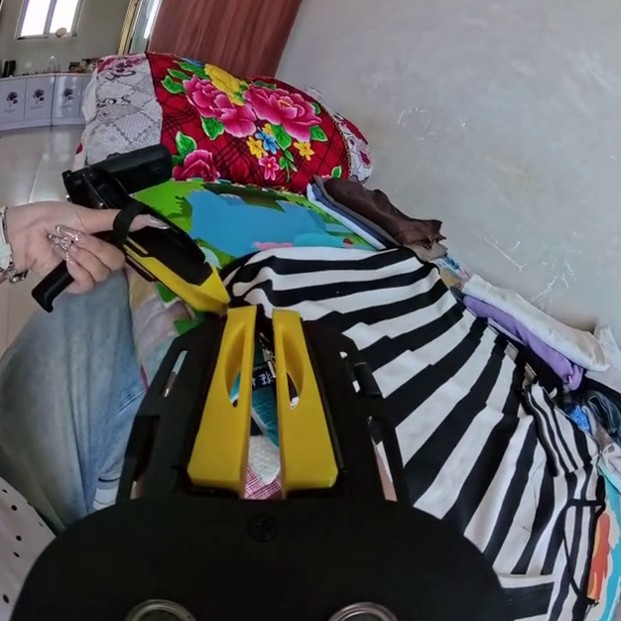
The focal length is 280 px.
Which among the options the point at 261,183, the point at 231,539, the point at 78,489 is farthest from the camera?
the point at 261,183

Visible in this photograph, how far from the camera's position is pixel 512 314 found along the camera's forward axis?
0.692 metres

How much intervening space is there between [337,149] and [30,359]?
3.804 ft

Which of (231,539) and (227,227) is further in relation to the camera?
(227,227)

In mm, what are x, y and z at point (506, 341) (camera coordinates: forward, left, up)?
(680, -545, -82)

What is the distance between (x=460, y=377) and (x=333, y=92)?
1.490 metres

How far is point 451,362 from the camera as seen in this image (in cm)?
50.6

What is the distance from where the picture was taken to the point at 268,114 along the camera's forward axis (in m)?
0.864

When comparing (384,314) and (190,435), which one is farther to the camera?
(384,314)

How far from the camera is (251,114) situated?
812 mm

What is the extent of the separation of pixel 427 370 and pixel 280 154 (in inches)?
30.81

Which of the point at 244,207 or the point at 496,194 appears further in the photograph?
the point at 496,194

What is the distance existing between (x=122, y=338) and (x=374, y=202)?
87.5cm

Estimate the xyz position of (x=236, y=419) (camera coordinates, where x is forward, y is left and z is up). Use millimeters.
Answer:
(70, 19, -29)

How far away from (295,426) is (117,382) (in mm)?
466

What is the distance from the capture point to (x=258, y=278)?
17.50 inches

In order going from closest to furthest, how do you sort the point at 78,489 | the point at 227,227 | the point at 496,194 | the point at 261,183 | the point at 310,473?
the point at 310,473 → the point at 78,489 → the point at 227,227 → the point at 261,183 → the point at 496,194

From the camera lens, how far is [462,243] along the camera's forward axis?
1.072 m

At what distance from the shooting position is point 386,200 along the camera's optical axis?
1082 mm

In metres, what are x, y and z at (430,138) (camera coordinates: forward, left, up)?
(1.038, -0.539, 0.728)

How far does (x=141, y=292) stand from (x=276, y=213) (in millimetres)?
449

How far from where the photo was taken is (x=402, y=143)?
1.123m

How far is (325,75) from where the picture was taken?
1238mm
